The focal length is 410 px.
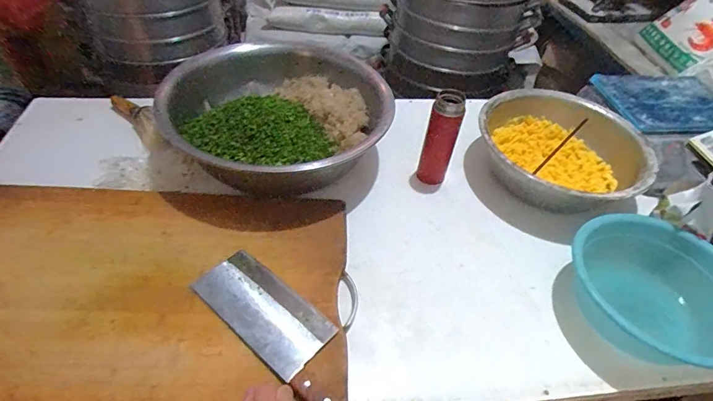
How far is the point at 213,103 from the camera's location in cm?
102.8

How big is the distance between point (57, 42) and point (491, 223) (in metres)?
2.075

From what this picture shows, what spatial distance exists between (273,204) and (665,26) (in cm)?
190.3

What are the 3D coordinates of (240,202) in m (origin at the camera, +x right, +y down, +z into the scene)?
(-0.234, 0.004, 0.831)

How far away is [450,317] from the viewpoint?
2.250 ft

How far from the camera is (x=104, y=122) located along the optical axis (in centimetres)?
98.3

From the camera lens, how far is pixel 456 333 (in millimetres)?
666

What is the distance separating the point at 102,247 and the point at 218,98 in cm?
47.1

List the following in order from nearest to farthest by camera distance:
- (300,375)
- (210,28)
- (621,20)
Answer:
1. (300,375)
2. (210,28)
3. (621,20)

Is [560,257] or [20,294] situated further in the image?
[560,257]

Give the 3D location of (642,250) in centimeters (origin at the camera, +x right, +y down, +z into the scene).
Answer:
(48.4, 8.4, 69.9)

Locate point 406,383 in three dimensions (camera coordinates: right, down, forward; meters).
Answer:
(0.073, 0.268, 0.604)

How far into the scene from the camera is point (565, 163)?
3.175 feet

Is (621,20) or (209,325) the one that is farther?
(621,20)

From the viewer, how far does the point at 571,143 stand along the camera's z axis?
3.248 ft

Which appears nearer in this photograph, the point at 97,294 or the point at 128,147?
the point at 97,294

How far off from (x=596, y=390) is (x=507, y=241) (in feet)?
0.972

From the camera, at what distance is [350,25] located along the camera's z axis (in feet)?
7.188

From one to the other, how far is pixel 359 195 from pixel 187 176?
14.21 inches

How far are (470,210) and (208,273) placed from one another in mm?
541

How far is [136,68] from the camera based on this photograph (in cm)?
182.8

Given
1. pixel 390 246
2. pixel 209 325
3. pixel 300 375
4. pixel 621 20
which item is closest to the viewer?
pixel 300 375

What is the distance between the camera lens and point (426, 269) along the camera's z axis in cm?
75.2
